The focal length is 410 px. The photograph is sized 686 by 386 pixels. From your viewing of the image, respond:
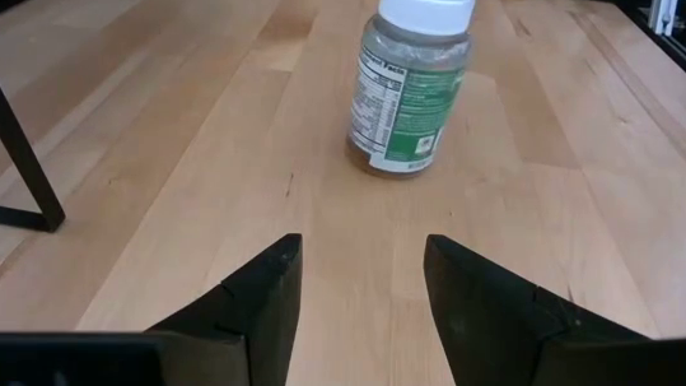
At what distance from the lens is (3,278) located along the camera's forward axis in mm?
186

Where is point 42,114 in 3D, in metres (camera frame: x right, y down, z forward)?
(-0.209, -0.055, 0.275)

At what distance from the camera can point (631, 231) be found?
0.898 ft

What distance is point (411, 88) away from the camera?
22.6cm

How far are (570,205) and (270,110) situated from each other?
22.4cm

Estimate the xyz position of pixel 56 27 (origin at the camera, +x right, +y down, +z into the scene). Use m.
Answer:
(-0.263, -0.152, 0.362)

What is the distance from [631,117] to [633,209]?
0.451 ft

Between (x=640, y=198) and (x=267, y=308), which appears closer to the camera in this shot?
(x=267, y=308)

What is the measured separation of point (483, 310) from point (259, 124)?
0.829 ft

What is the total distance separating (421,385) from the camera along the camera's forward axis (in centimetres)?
18.1

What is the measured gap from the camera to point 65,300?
0.599ft

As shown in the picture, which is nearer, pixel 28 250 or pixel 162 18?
pixel 28 250

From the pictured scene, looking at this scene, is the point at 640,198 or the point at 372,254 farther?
the point at 640,198

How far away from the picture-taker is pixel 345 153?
0.955 feet

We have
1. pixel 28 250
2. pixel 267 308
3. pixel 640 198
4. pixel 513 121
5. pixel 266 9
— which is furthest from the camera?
pixel 266 9

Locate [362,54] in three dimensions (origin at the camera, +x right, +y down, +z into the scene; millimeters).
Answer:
(11, -83, 245)

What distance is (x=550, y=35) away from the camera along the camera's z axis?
1.649ft

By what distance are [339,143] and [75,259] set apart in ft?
0.582

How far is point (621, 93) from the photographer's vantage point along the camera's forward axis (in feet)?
1.356

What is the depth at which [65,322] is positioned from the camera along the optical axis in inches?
6.90

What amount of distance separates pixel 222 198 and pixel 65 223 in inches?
3.29

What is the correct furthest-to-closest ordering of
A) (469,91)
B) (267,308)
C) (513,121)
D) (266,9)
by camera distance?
(266,9)
(469,91)
(513,121)
(267,308)

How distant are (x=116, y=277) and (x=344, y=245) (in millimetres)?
117
